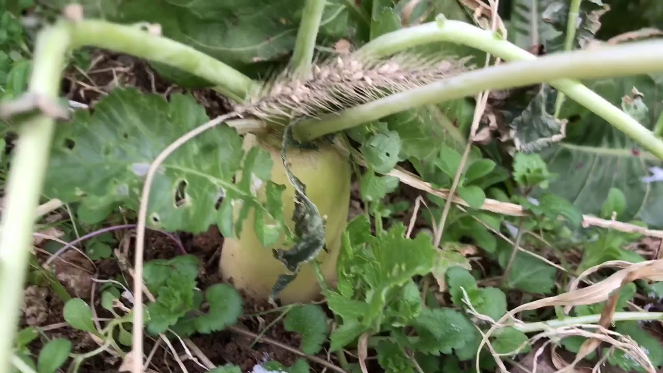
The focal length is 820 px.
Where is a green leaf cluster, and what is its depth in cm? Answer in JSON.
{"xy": [182, 176], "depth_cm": 41.6}
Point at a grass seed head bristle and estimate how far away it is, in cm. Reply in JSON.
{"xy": [345, 84], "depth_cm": 41.4}
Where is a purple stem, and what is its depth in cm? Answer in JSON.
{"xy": [111, 229], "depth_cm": 51.4}
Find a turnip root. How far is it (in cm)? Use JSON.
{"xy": [321, 192], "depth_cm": 46.3}
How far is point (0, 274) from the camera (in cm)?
30.3
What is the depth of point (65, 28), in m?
0.357
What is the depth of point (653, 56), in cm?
33.1
